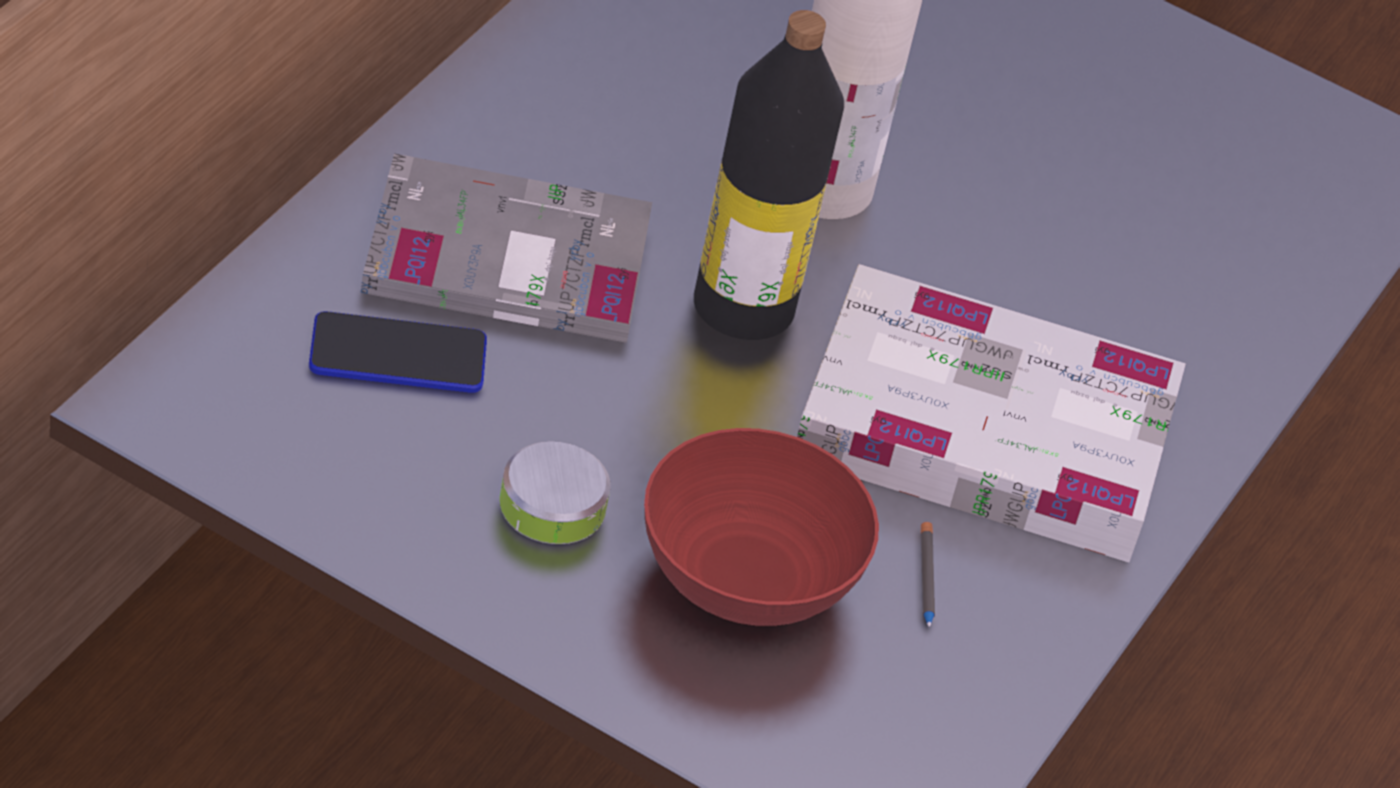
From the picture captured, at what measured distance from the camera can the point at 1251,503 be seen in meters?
3.941

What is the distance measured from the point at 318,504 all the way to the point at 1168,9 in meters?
1.055

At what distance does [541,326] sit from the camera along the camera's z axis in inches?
120.67

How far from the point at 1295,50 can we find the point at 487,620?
6.482 feet

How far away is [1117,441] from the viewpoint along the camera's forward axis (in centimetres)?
300.1

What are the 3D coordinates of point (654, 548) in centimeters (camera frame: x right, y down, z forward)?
(-3.5, 11.8, 282.9)

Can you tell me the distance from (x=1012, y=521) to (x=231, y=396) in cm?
63.6

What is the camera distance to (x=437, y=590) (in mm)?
2847

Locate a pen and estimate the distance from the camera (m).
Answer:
[927,572], 2.925 m

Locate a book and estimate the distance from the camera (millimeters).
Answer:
(507, 248), 3094 millimeters

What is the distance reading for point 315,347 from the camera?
2.997 metres

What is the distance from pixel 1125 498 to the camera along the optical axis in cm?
295.7

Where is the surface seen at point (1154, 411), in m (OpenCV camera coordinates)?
(0.373, 0.014, 3.032)

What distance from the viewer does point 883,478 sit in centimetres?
298.9

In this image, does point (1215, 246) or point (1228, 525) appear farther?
point (1228, 525)

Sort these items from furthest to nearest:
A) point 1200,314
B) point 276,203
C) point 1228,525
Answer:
point 1228,525 > point 276,203 > point 1200,314

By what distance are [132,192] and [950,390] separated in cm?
73.9

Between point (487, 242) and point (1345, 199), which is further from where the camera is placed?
point (1345, 199)

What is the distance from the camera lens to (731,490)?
2.935 m
